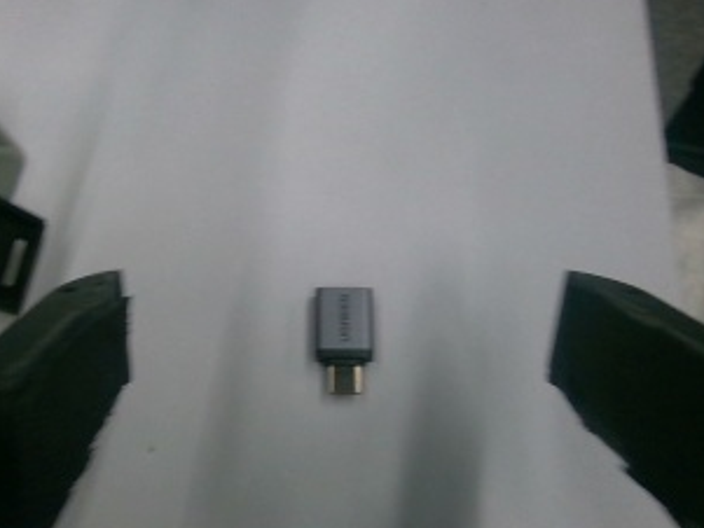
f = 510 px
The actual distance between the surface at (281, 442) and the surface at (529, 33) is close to 0.150 m.
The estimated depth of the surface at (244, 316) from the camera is 0.134 m.
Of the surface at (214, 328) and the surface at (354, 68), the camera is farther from the surface at (354, 68).
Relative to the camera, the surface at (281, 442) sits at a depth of 0.124 m.
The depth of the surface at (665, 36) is 1.009 m.
